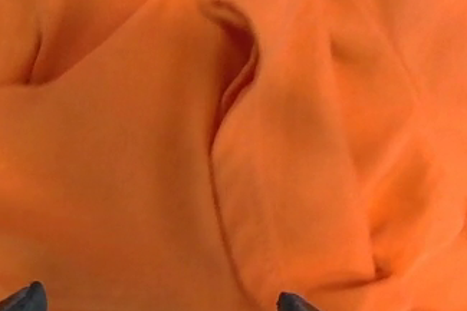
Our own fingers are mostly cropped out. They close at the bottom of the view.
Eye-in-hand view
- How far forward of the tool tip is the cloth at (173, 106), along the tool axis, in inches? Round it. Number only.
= 2
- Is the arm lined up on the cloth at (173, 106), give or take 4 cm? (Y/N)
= Y
